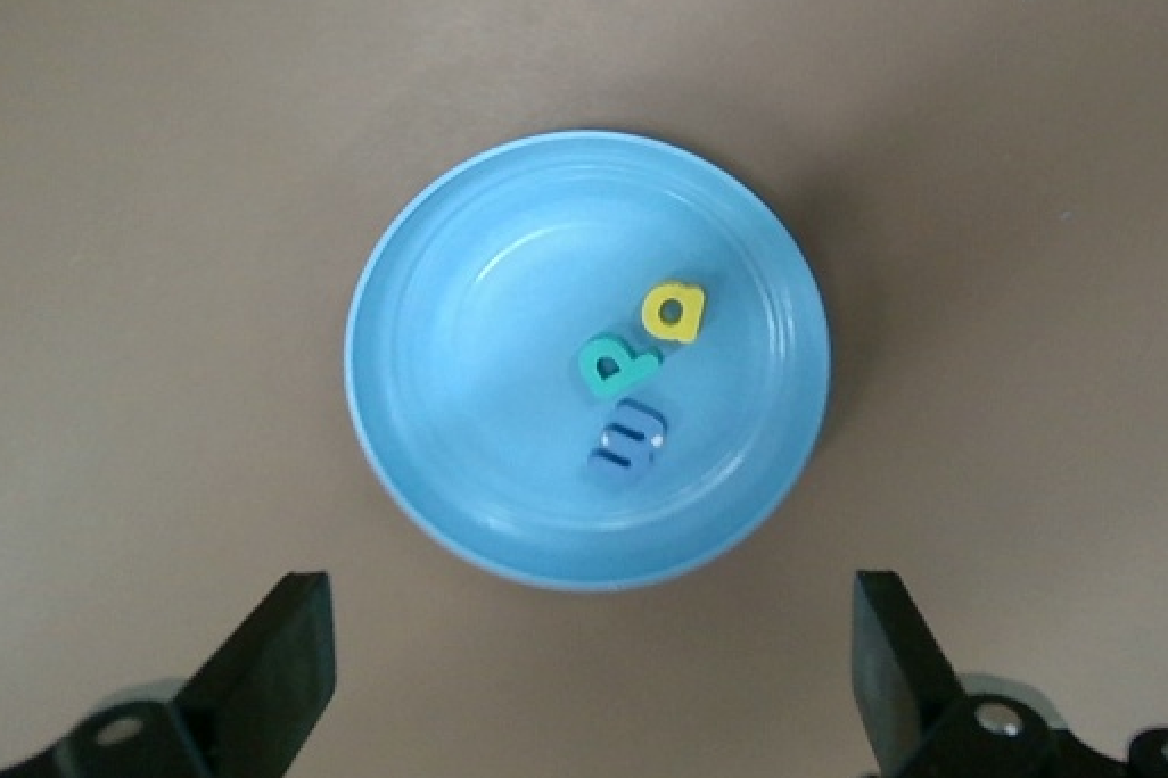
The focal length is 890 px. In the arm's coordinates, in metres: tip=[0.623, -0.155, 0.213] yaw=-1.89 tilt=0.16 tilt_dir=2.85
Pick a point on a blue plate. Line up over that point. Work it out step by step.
Blue plate: at (442, 383)
Where the gripper would land: (623, 285)
Offset right in the image ≈ -0.078 m
Offset up in the image ≈ -0.041 m
Image right, in the arm's axes = (cos(yaw), sin(yaw)) = (cos(-1.89), sin(-1.89)) = (-0.314, -0.949)
Image up, in the arm's axes = (-sin(yaw), cos(yaw)) = (0.949, -0.314)
Move = offset right × image right + offset up × image up = -0.078 × (-0.314, -0.949) + (-0.041) × (0.949, -0.314) = (-0.014, 0.087) m
New position = tip + move = (0.623, -0.155) + (-0.014, 0.087) = (0.609, -0.068) m
Distance to move = √((-0.014)² + 0.087²) = 0.088 m
Lined up before moving (within 0.02 m)? 0.088 ≥ 0.02, so no
